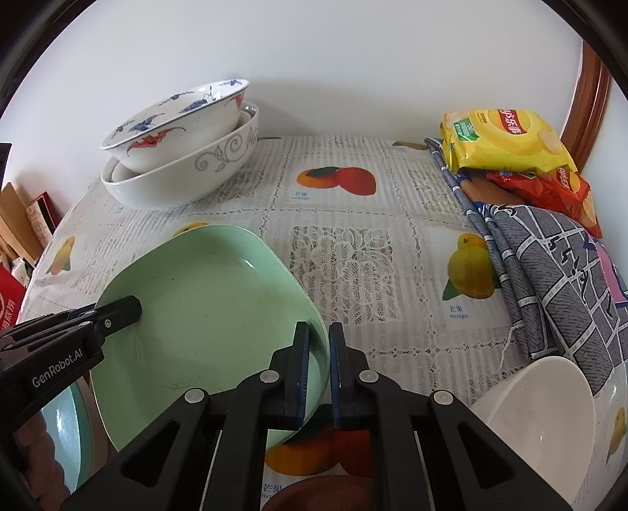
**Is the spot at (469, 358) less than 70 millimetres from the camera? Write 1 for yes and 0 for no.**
0

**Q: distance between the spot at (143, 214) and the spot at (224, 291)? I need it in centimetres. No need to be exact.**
My estimate is 17 centimetres.

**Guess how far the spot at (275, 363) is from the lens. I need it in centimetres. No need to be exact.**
9 centimetres from the camera.

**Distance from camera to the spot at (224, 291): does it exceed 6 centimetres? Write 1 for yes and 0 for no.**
1

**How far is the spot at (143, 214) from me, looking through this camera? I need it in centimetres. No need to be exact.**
About 22 centimetres.

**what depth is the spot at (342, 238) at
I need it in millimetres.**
Estimated at 194 millimetres.

